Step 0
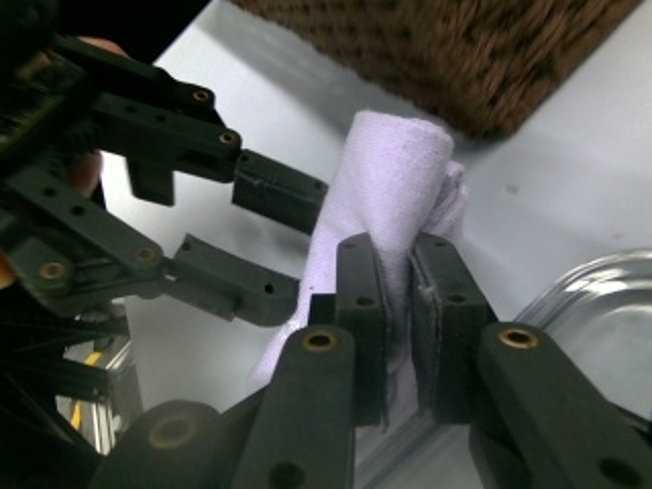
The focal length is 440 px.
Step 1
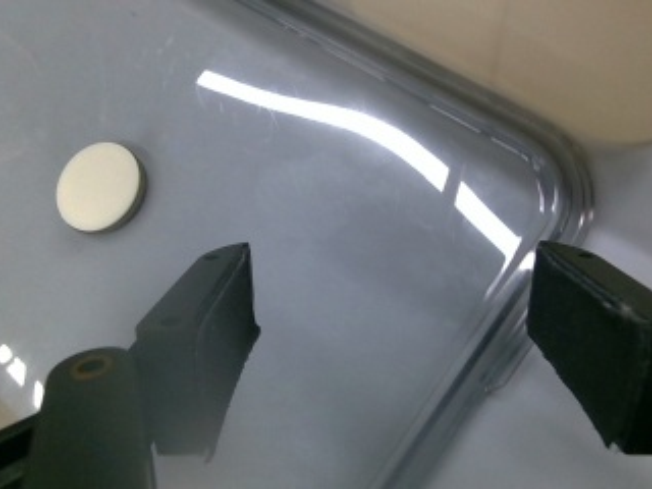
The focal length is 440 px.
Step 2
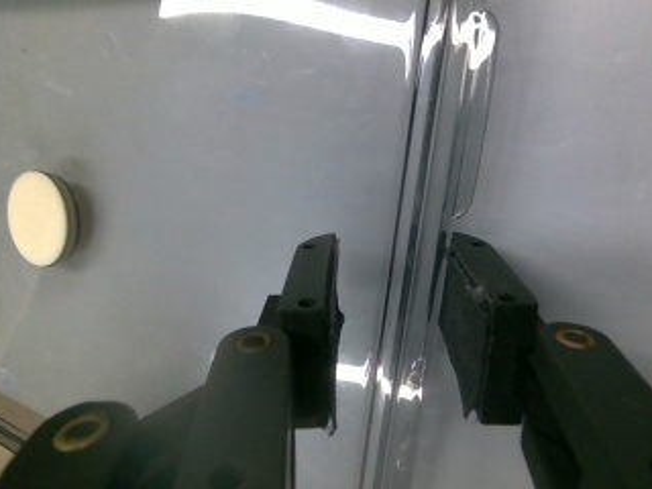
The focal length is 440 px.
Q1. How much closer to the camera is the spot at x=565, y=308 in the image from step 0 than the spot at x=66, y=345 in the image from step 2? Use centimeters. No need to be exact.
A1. 6

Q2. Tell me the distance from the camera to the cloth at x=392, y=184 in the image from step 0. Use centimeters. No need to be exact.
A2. 9

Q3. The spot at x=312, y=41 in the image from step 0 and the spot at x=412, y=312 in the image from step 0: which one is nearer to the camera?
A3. spot at x=412, y=312 in the image from step 0

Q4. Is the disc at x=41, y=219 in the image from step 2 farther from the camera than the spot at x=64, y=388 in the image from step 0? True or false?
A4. false

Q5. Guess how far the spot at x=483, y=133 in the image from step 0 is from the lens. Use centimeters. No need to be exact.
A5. 15

